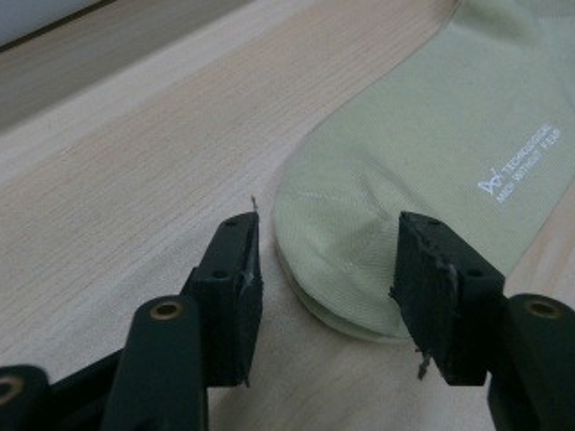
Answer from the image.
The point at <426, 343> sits 0.075 metres from the camera.
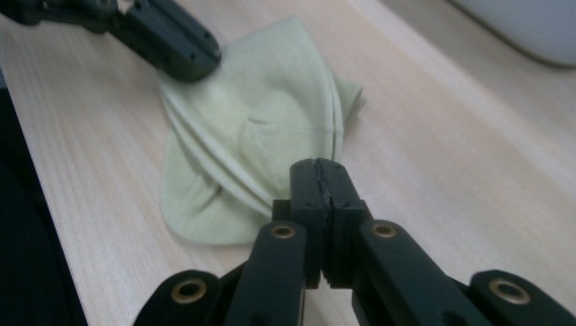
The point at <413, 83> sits 0.154 metres from the camera.
